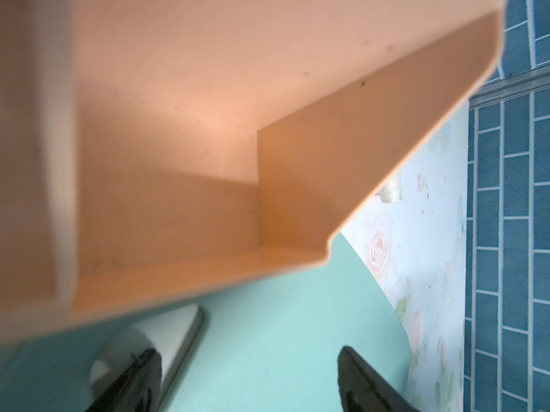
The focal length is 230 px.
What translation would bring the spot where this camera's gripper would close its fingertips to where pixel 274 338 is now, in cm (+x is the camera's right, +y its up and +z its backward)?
(0.9, -1.9, -4.1)

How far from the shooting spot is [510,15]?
0.426 metres

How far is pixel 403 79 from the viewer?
0.081 m

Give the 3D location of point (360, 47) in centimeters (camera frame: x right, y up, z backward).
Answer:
(2.5, 4.5, -7.5)

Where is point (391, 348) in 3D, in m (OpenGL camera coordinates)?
(0.123, -0.145, -0.259)

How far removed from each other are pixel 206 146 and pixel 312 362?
0.149m

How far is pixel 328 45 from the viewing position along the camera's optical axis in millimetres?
72

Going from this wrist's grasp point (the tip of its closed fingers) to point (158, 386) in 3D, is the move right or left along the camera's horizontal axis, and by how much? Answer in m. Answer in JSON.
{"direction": "left", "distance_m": 0.035}

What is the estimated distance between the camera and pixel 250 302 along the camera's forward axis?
4.79 inches

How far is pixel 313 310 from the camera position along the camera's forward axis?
161mm

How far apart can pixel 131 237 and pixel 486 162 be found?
72.1cm

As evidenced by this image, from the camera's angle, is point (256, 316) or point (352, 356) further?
point (256, 316)

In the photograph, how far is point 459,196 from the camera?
1.601 ft

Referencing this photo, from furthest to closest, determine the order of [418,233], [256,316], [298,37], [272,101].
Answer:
[418,233]
[256,316]
[272,101]
[298,37]

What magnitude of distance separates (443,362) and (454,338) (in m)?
0.080

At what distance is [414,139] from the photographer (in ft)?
0.261

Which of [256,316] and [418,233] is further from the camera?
[418,233]

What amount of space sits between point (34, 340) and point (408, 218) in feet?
1.098

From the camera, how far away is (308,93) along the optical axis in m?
0.095

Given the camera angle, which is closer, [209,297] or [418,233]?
[209,297]

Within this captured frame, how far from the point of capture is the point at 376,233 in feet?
0.781

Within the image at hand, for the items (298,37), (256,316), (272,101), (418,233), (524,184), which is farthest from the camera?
(524,184)

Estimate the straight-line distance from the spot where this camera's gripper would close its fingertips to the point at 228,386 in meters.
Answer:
0.038

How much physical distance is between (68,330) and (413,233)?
343 mm

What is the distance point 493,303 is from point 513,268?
0.080 meters

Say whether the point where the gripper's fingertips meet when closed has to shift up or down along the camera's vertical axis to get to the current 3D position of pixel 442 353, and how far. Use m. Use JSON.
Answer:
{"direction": "down", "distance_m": 0.174}

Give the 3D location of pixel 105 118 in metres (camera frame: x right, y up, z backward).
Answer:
(-0.059, 0.028, -0.076)
